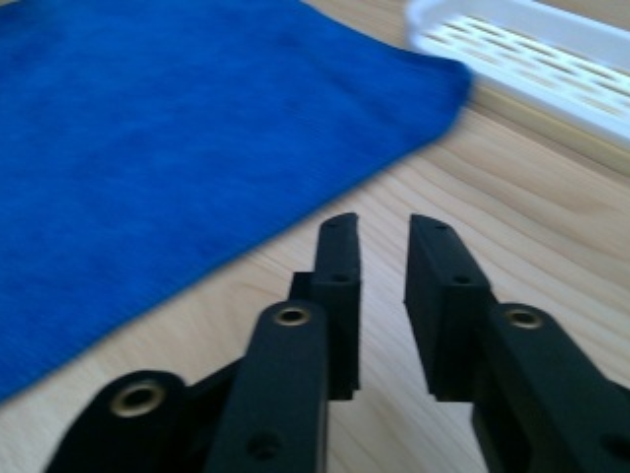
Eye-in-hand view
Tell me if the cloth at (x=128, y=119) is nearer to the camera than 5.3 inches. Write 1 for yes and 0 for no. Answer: 0
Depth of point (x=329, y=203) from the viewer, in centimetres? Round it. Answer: About 18 centimetres
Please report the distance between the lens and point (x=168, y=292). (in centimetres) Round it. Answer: About 16 centimetres
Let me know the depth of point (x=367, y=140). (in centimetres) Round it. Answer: About 19 centimetres
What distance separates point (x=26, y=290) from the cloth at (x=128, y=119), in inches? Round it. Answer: About 4 inches
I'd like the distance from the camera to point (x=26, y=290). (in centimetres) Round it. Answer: About 17 centimetres
